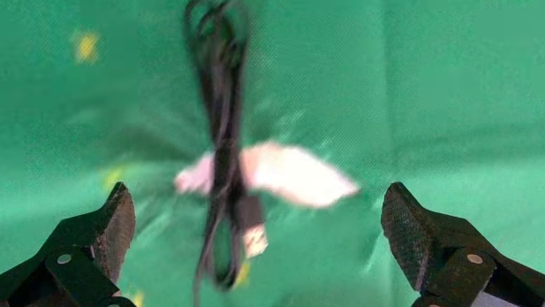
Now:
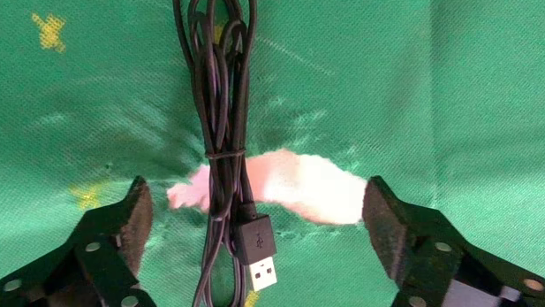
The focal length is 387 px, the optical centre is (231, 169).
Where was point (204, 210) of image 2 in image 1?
[206, 192]
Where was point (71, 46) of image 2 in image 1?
[101, 59]
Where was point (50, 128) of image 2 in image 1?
[83, 123]
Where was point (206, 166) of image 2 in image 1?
[208, 156]
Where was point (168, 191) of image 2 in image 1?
[176, 176]
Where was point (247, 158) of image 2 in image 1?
[242, 150]
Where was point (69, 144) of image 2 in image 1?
[97, 136]
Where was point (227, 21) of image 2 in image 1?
[227, 40]
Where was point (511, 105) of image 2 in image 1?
[452, 109]
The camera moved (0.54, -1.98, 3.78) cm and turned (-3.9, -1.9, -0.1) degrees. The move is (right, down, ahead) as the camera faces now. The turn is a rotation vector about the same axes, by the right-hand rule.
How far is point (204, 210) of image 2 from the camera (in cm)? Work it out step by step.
Same point in image 1: (206, 192)
Lens distortion: small
Without the rotation = (206, 192) rotated by (3.9, 1.9, 0.1) degrees = (219, 166)
Shift in y = 166 - 210 = -44 px
Pixels from centre = 166 - 169 = -3 px
Depth = (focal length × move down - pixels from centre × move ahead) / shift = (387 × (-1.98) - (-3) × 3.78) / (-44) = (-766.26 - (-11.34)) / (-44) = -754.92 / (-44) = 17.2 cm
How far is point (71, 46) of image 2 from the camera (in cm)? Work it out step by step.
Same point in image 1: (101, 59)
Lens distortion: small
Without the rotation = (101, 59) rotated by (3.9, 1.9, 0.1) degrees = (113, 31)
Shift in x = 113 - 71 = 42 px
Pixels from centre = 113 - 231 = -118 px
Depth = (focal length × move right - pixels from centre × move ahead) / shift = (387 × 0.54 - (-118) × 3.78) / 42 = (208.98 - (-446.04)) / 42 = 655.02 / 42 = 15.6 cm
